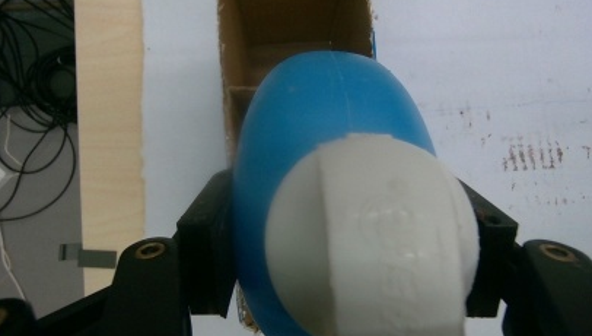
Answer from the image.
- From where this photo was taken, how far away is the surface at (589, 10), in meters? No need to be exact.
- approximately 0.37 meters
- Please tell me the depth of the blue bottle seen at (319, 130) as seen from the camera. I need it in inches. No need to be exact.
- approximately 3 inches
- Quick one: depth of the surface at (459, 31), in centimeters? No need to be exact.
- approximately 37 centimeters
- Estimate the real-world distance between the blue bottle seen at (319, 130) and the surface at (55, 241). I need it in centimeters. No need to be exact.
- approximately 127 centimeters
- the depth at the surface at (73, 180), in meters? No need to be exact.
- approximately 1.04 meters
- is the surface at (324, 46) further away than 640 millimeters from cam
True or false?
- false
